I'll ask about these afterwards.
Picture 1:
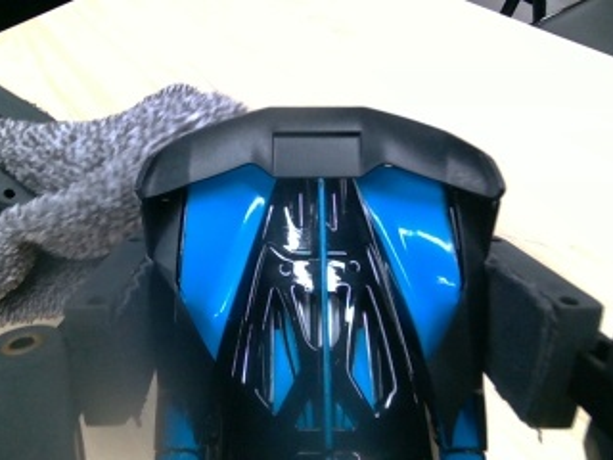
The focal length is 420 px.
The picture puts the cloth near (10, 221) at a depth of 0.10 metres.
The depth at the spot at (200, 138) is 0.08 metres.
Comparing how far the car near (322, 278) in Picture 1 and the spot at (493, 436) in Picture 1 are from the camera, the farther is the spot at (493, 436) in Picture 1.
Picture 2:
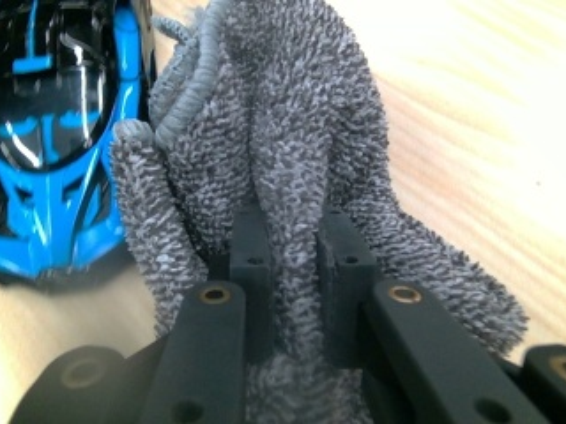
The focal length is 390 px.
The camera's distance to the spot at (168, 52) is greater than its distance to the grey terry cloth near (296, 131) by 0.08 metres.
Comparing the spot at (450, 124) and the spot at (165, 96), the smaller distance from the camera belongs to the spot at (165, 96).
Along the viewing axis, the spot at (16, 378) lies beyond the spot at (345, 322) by 0.03 metres.
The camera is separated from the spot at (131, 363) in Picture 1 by 0.06 metres.
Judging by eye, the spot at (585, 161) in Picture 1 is 0.27 metres from the camera.
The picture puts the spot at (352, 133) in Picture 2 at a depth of 0.09 metres.
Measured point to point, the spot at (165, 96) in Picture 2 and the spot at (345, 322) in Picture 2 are 0.06 metres apart.
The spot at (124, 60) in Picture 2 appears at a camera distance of 0.13 metres.
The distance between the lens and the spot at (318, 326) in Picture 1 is 0.07 metres.
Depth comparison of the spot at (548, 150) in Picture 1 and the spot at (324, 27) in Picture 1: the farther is the spot at (324, 27) in Picture 1.
